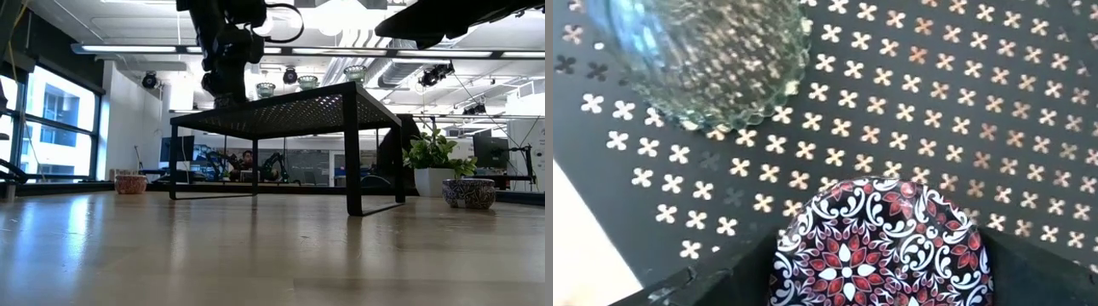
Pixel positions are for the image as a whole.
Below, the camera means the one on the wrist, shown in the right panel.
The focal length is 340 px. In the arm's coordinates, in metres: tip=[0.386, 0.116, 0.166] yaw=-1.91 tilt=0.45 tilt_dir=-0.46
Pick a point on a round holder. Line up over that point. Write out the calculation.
Round holder: pixel (883, 276)
Where the gripper would land: (879, 249)
Error right in the picture ≈ -0.001 m
Error up in the picture ≈ -0.005 m
Picture right, in the arm's axes = (cos(yaw), sin(yaw)) = (cos(-1.91), sin(-1.91)) = (-0.333, -0.943)
Picture up, in the arm's axes = (-sin(yaw), cos(yaw)) = (0.943, -0.333)
Move = error right × picture right + error up × picture up = -0.001 × (-0.333, -0.943) + (-0.005) × (0.943, -0.333) = (-0.004, 0.003) m
Goal = tip + move = (0.386, 0.116) + (-0.004, 0.003) = (0.382, 0.119) m
Length of the move = √((-0.004)² + 0.003²) = 0.005 m
Lined up before the move (within 0.02 m)? 0.005 < 0.02, so yes
